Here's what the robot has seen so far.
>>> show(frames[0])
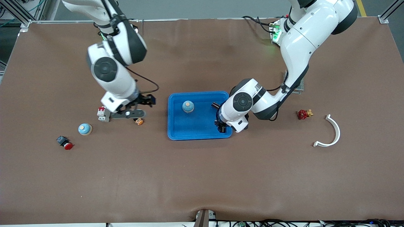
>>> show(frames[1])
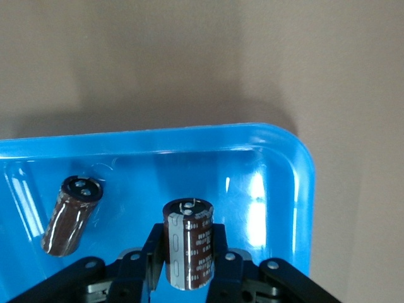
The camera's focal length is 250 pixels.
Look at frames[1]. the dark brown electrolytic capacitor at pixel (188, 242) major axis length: 0.05 m
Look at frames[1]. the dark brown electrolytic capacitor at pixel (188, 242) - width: 0.03 m
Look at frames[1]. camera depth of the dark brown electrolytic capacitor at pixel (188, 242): 0.13 m
